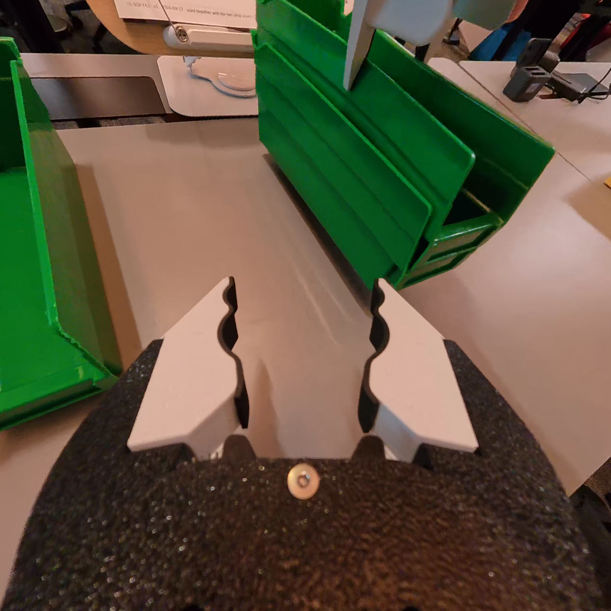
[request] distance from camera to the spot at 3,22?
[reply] 1.344 m
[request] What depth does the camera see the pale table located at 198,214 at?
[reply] 0.297 m
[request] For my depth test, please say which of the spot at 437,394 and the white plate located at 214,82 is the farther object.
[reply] The white plate located at 214,82
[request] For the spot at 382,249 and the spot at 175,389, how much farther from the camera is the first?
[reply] 0.141 m
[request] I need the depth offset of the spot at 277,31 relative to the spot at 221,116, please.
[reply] -0.155 m
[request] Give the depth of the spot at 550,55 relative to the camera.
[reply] 0.602 m
